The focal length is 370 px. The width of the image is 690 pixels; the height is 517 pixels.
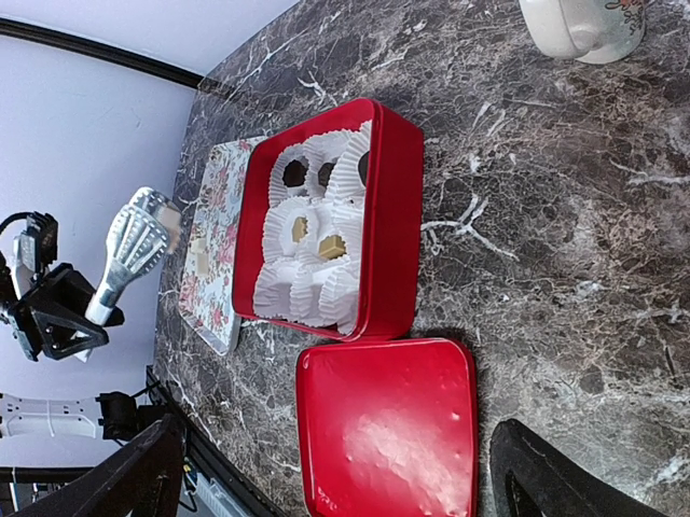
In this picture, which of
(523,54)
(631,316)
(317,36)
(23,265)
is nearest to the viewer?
(631,316)

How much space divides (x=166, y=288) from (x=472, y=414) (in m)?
0.679

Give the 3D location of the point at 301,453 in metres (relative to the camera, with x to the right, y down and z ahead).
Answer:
(-0.034, 0.195, 0.334)

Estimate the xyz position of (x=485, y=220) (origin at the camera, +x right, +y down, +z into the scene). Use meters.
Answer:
(0.104, -0.027, 0.241)

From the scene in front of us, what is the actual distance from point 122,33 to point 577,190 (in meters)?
0.876

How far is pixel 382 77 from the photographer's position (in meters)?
0.332

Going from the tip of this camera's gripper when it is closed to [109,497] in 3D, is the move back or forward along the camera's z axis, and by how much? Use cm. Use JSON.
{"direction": "back", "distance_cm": 3.8}

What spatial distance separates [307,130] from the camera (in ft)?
1.096

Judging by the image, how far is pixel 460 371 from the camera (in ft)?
0.776

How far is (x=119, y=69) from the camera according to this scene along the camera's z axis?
2.277 feet

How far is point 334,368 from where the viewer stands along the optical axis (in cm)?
32.7

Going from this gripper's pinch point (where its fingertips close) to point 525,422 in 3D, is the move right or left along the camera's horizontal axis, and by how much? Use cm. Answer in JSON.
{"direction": "right", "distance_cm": 12.1}

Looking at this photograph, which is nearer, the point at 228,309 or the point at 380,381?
the point at 380,381

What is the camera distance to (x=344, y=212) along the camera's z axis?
0.319 meters

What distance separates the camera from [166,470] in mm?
82

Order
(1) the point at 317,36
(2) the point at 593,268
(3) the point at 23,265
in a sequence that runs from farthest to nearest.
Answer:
(1) the point at 317,36, (3) the point at 23,265, (2) the point at 593,268

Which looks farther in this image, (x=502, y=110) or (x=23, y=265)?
(x=23, y=265)

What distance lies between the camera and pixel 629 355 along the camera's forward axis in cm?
15.8

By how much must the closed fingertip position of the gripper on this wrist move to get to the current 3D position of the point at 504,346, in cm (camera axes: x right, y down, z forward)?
(11.0, 0.5, 12.5)

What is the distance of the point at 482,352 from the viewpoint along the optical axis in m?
0.229

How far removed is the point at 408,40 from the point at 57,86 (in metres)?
0.775

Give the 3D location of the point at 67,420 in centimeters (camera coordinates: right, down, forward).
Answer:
(-44.8, 27.0, 46.5)

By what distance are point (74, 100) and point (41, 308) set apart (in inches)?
24.78

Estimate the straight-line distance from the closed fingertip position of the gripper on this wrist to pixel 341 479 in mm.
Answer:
255

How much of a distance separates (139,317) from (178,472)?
2.619 feet

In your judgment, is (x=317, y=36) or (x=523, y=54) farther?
(x=317, y=36)

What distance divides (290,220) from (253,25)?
0.472 meters
